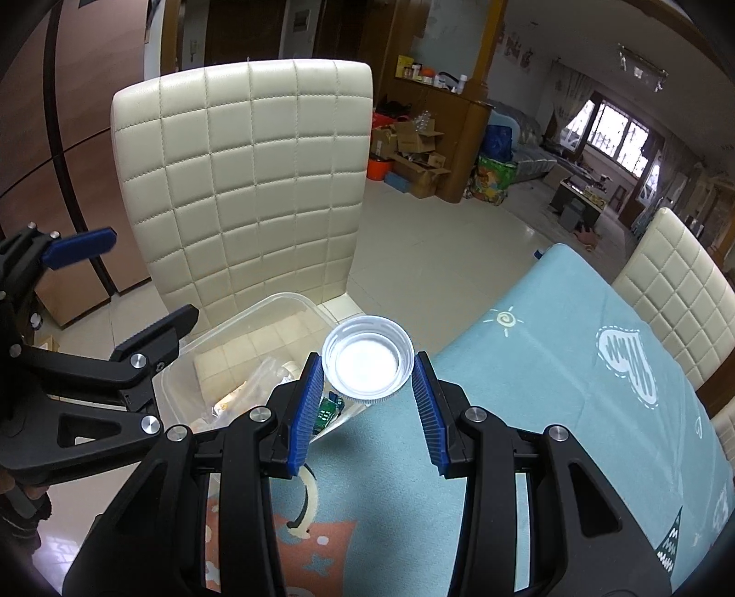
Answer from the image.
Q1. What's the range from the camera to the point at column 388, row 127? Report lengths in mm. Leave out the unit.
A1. 1917

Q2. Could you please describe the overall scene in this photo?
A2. The photo shows the inside of a home, seen from just behind a black gripper with blue-padded fingers. There is a table with a decorated cloth and some pale padded chairs in the foreground. Further back are cardboard boxes on a tiled floor and a bright window.

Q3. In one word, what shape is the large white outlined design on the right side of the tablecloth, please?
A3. Heart

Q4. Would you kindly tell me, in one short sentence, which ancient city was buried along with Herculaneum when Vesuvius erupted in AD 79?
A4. Pompeii was buried in that eruption.

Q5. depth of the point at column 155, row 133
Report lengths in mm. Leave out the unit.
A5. 229

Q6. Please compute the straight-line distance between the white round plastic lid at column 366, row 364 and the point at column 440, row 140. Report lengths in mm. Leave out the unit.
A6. 2210

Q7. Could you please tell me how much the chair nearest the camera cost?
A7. Sorry, the photo can't show its price.

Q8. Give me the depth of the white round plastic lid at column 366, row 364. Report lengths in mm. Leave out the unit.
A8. 129

